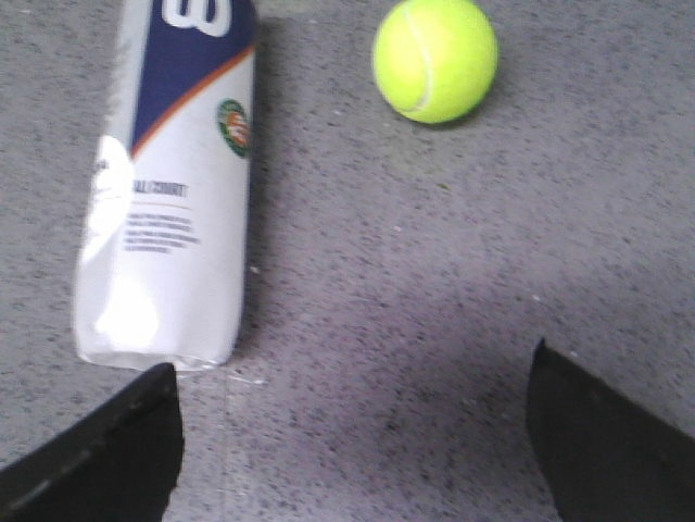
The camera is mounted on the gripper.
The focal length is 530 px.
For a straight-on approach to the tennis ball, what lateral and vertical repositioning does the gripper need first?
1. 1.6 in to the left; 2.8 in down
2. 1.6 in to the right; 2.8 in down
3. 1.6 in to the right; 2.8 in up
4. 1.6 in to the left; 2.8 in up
3. 1.6 in to the right; 2.8 in up

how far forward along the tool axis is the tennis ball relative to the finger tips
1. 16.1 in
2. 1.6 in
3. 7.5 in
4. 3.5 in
3. 7.5 in

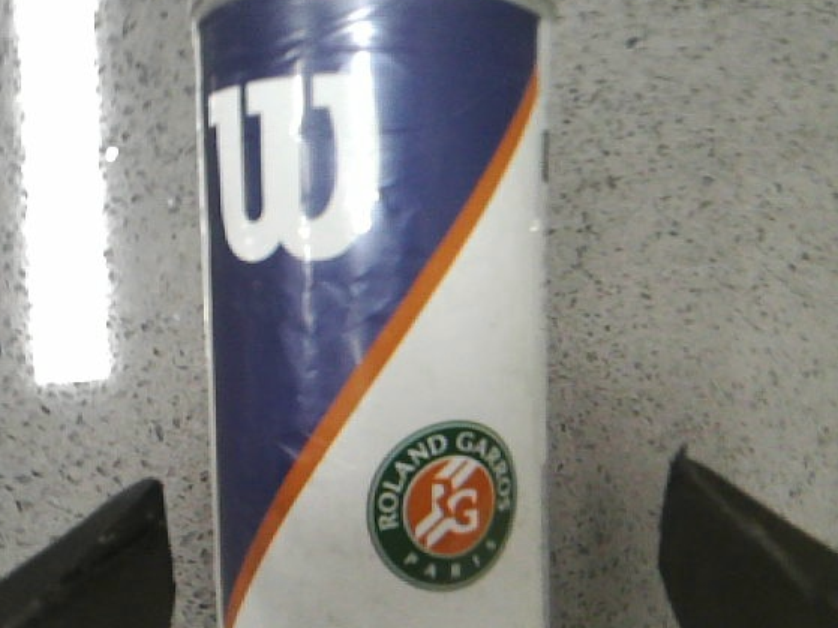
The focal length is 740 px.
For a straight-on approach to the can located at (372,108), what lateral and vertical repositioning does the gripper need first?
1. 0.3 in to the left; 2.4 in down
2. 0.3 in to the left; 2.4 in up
2. 0.3 in to the left; 2.4 in up

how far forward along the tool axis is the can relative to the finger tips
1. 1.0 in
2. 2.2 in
1. 1.0 in

